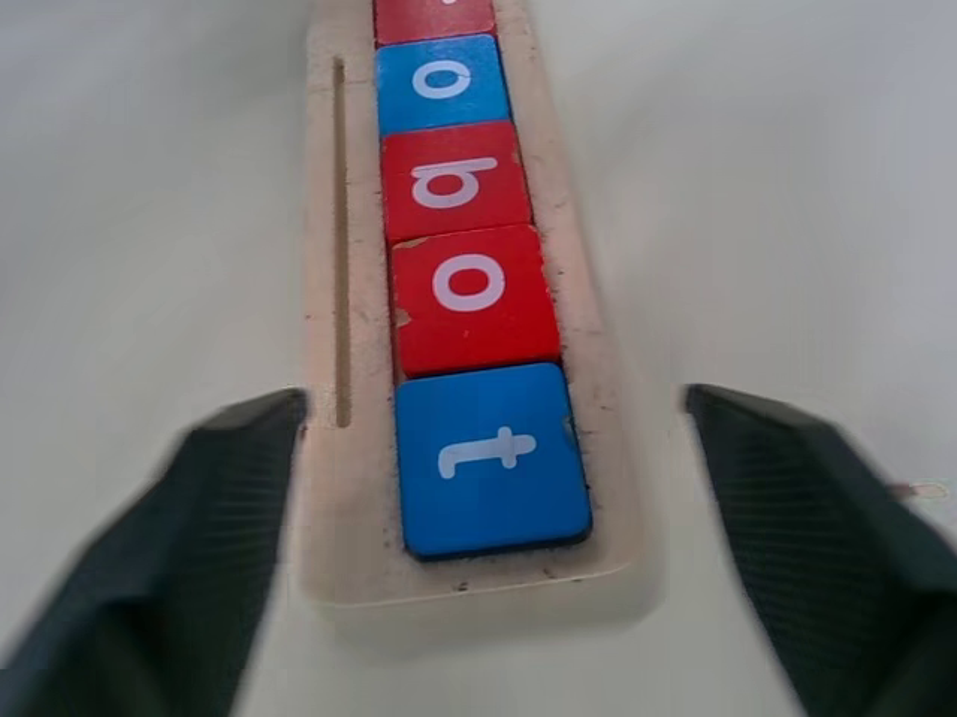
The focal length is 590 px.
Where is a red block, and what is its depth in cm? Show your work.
Location: (473, 299)
Edge pixels: (396, 310), (549, 291)
Apparent size = √((549 − 396)² + (310 − 291)²) = 154 px
Real size ≈ 3.0 cm
Depth = focal length × real size / apparent size = 590 × 3.0 / 154 = 11.5 cm
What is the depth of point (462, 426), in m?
0.105
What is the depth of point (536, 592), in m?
0.108
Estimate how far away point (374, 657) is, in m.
0.105
